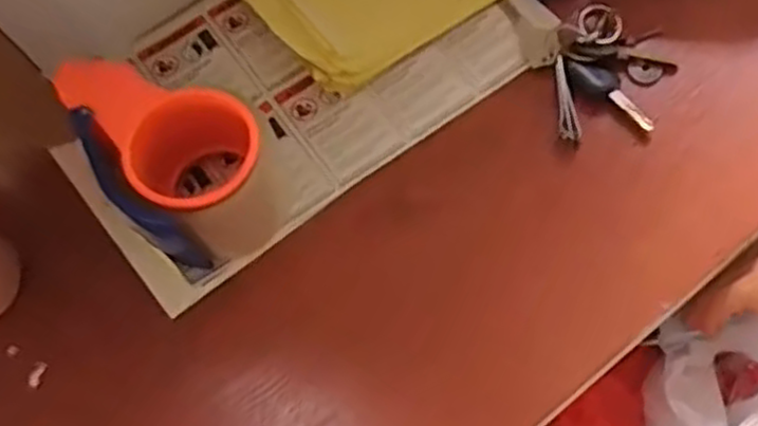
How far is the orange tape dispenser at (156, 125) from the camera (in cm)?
49.1
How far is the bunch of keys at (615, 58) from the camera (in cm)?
53.0
